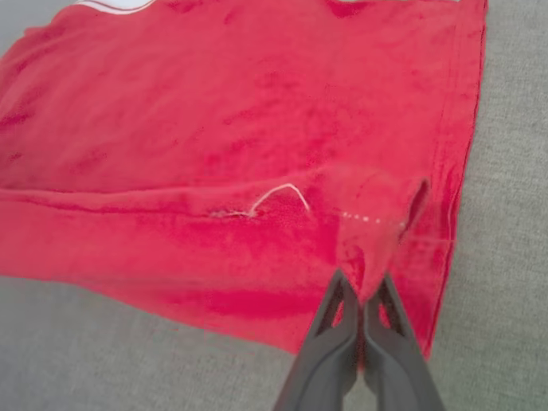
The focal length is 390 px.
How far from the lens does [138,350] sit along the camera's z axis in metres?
0.220

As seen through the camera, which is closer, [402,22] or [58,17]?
[402,22]

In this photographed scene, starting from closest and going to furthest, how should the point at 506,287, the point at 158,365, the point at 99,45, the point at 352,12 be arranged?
the point at 506,287
the point at 158,365
the point at 352,12
the point at 99,45

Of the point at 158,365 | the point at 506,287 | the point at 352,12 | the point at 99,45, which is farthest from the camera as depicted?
the point at 99,45

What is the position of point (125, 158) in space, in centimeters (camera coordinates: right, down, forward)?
(-9.3, -3.0, 27.4)

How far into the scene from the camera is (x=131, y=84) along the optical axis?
1.038ft

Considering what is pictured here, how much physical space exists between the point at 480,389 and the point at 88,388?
7.73 inches

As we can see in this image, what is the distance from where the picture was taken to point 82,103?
0.327 metres

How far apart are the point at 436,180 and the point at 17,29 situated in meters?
0.507

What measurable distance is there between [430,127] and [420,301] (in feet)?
0.320

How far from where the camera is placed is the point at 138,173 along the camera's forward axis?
262 millimetres

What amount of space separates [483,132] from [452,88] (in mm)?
36

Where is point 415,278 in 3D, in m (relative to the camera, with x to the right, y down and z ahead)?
(0.063, 0.033, 0.168)

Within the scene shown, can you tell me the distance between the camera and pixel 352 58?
25.4 centimetres

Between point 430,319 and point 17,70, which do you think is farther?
point 17,70

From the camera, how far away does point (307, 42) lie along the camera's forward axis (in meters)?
0.264

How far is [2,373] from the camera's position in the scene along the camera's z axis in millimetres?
256

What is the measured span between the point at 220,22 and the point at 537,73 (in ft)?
0.771

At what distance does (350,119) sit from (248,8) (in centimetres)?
13.5

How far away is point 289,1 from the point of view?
0.281m

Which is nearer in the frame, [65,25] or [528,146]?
[528,146]

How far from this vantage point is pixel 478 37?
227 millimetres

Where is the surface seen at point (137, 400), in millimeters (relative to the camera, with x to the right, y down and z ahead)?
(-67, 97, 209)
